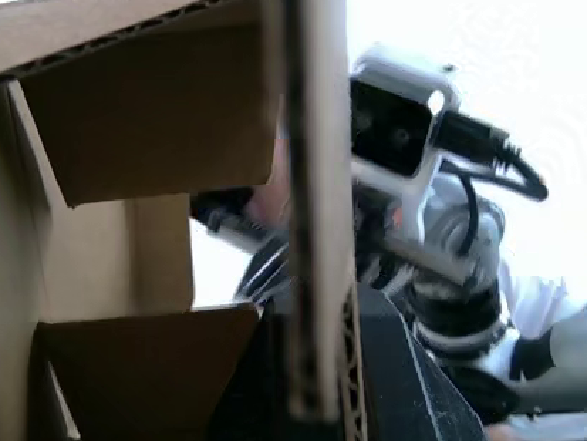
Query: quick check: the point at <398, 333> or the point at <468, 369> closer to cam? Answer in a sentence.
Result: Between the point at <398, 333> and the point at <468, 369>, the one that comes first in depth is the point at <398, 333>.
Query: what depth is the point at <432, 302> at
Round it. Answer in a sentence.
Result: The image puts the point at <432, 302> at a depth of 35 cm.
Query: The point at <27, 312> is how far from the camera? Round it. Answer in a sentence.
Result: In this image, the depth of the point at <27, 312> is roughly 12 cm.
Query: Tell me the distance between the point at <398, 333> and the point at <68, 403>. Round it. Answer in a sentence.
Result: A straight line from the point at <398, 333> to the point at <68, 403> would be 9 cm long.
